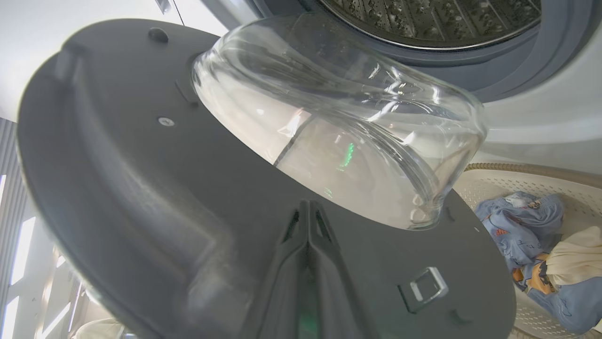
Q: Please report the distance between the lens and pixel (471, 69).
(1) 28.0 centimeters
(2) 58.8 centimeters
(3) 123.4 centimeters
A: (1)
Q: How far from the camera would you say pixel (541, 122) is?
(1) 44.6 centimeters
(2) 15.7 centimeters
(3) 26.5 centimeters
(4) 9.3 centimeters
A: (3)
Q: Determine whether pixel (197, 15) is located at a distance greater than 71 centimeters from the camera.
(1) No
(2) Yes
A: (1)
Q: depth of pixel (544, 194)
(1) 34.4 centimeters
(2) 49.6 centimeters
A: (1)
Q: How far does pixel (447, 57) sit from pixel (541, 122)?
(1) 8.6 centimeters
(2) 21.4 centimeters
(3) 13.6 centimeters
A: (3)
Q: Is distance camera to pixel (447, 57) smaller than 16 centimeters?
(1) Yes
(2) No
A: (2)
